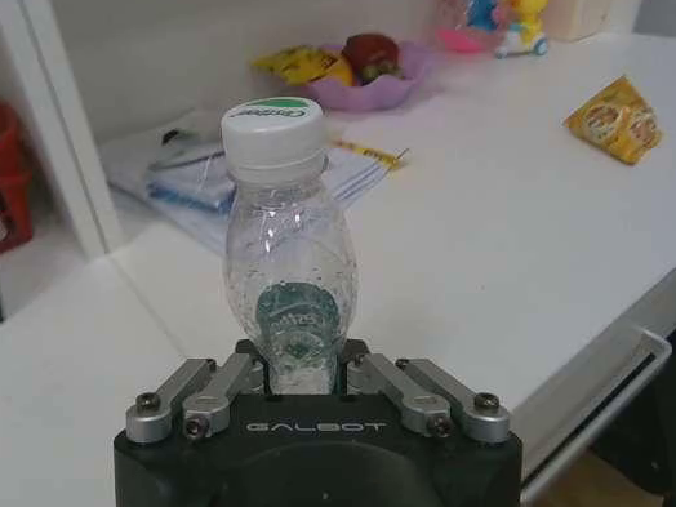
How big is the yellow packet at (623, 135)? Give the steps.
Actual span ≈ 8.4 cm
Edges: (593, 98), (641, 157)
Apparent span = √((641 − 593)² + (157 − 98)²) = 76 px
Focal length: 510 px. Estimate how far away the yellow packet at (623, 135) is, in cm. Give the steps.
Depth = focal length × actual span ÷ apparent span = 510 × 8.4 ÷ 76 = 56.4 cm
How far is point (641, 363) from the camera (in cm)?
44.7
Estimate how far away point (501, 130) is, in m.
0.628
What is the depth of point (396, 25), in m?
0.890
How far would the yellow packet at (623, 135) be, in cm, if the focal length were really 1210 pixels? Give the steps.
Depth = focal length × actual span ÷ apparent span = 1210 × 8.4 ÷ 76 = 133.7 cm
